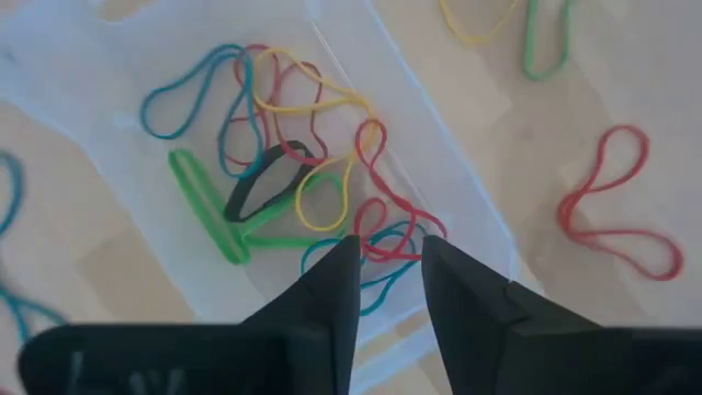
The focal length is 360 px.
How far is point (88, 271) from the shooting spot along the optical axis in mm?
217

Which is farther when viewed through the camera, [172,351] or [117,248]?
[117,248]

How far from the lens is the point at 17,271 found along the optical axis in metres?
0.21

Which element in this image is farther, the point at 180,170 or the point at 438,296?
the point at 180,170

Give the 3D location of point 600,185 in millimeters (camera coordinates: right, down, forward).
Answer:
(161, -7, 225)

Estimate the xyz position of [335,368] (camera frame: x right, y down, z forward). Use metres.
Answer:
(-0.003, 0.037, 0.078)

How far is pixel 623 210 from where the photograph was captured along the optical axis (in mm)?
226

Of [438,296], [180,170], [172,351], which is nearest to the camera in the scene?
[172,351]

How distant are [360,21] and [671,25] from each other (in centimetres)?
19.5

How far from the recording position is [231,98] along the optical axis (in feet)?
0.70

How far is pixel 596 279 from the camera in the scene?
228 mm

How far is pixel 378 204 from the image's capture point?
0.718 ft

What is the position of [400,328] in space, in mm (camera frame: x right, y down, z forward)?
(33, 83, 225)

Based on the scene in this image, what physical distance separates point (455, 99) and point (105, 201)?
0.731 ft

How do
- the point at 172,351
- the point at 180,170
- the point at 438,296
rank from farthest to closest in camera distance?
1. the point at 180,170
2. the point at 438,296
3. the point at 172,351

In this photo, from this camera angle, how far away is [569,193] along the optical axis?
8.85 inches

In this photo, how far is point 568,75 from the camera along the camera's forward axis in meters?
0.22

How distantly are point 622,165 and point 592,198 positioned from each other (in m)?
0.03

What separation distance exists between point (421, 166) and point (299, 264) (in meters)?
0.10

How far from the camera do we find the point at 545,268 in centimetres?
22.7

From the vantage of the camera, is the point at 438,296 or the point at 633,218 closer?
the point at 438,296

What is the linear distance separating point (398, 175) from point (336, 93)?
0.204 feet

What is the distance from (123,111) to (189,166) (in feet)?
0.17
